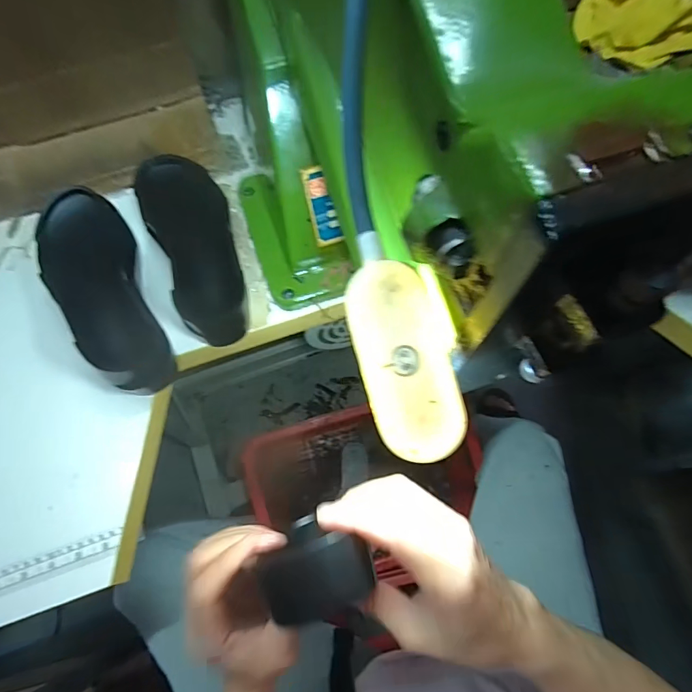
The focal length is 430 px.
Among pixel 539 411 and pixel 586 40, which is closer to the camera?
pixel 586 40

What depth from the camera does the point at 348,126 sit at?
0.572 ft

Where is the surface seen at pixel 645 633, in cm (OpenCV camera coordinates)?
(69.0, 66.8, 91.2)

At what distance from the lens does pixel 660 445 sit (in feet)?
3.81

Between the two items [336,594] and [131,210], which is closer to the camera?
[336,594]

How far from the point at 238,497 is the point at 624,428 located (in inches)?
36.39

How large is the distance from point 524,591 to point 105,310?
42.8cm

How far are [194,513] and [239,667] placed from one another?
0.83m

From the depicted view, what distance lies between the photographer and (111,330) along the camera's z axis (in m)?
0.41

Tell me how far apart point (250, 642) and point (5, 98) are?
647 millimetres

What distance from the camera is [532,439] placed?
0.63 meters

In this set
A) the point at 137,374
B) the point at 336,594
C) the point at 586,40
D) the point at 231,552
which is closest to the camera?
the point at 336,594

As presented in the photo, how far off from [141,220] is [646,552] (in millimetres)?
1164

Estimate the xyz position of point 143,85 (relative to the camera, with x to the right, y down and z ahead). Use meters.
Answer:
(-0.259, -0.324, 0.588)

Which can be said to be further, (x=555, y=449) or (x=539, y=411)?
(x=539, y=411)

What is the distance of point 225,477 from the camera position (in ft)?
3.40

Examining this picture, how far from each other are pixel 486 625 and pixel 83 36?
703 millimetres

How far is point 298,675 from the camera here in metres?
0.43

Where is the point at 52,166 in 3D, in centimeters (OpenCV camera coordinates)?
(-36.2, -21.4, 55.5)

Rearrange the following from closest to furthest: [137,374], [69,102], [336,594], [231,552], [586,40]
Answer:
[336,594] < [231,552] < [137,374] < [69,102] < [586,40]

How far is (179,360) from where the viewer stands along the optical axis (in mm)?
454

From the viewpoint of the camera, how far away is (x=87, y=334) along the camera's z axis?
407 mm

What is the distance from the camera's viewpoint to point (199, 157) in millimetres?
576
